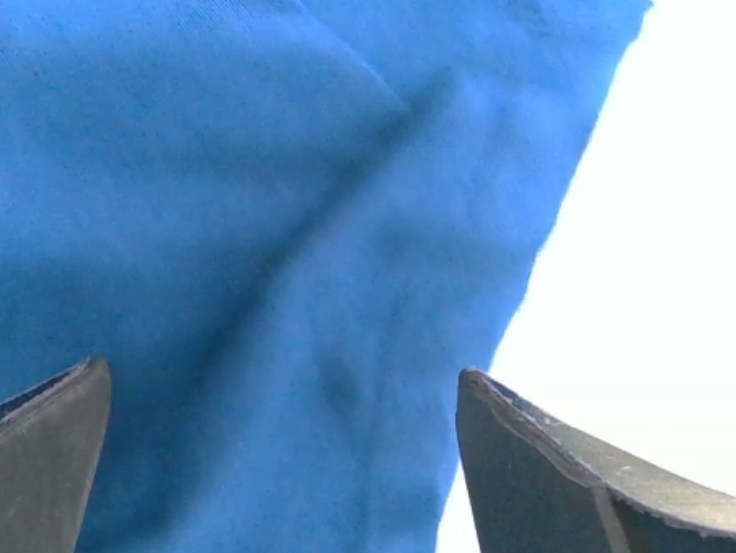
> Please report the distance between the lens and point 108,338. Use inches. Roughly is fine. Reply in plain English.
It's roughly 6 inches from the lens.
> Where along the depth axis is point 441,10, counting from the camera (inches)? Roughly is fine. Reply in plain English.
Point 441,10 sits about 7 inches away.
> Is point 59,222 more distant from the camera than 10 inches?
no
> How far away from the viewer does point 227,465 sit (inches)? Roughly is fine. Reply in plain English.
It's 7 inches away.
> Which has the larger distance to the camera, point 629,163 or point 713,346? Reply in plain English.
That would be point 713,346.
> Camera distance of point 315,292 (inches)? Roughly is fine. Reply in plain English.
Estimated at 7 inches.
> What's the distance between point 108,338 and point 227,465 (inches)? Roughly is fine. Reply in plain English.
Close to 2 inches.
